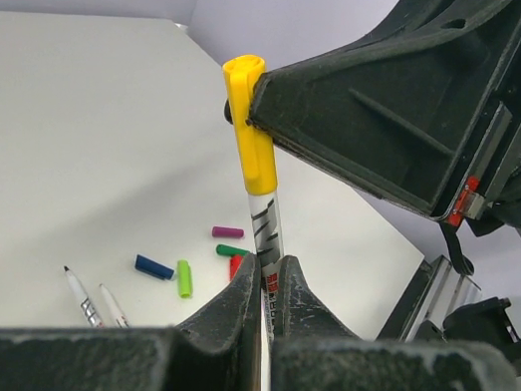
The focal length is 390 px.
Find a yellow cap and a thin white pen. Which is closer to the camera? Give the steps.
Yellow cap: at (243, 71), depth ≈ 11.2 cm
Thin white pen: at (119, 316), depth ≈ 35.5 cm
Depths: 11.2 < 35.5
Closer: yellow cap
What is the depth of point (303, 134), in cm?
12.1
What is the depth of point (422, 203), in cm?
14.5
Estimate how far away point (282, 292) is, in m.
0.105
